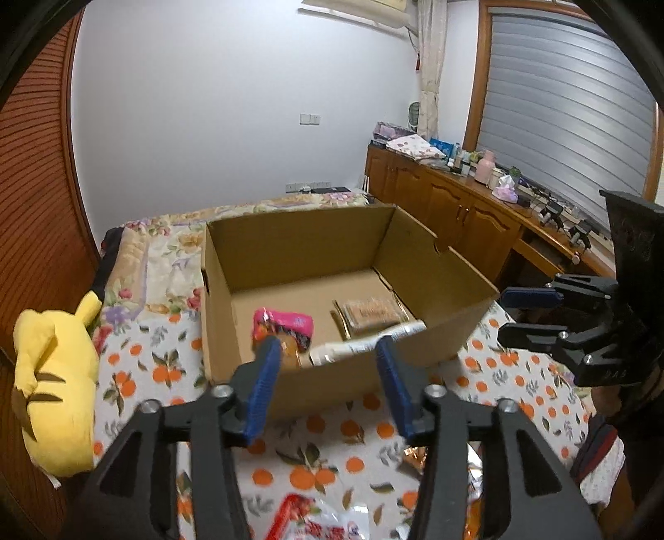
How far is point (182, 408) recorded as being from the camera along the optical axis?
6.6 cm

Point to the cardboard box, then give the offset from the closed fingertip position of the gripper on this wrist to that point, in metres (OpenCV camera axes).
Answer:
(436,332), offset (0.099, 0.018, 0.089)

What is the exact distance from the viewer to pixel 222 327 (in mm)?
241

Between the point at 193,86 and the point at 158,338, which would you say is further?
the point at 193,86

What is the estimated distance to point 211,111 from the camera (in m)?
1.405

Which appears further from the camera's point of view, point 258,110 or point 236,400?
point 258,110

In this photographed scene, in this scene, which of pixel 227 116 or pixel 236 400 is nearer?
pixel 236 400

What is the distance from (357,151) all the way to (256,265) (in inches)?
82.50

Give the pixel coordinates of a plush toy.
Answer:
(54, 374)

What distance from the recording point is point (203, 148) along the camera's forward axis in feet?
5.081

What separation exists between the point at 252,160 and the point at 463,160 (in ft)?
5.310

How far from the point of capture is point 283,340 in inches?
11.35

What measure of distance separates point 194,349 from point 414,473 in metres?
0.301

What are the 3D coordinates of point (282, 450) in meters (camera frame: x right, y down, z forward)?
(-0.048, 0.175, 0.210)

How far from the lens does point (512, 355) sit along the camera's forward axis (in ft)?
1.068

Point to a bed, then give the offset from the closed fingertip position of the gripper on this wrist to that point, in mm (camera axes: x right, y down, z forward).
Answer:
(166,366), offset (-208, 80, 131)

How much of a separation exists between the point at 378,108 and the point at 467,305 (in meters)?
2.243

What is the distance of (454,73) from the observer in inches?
55.04

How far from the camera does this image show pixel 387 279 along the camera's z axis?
437mm

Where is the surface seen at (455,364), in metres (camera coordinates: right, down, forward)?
(0.175, 0.125, 0.314)
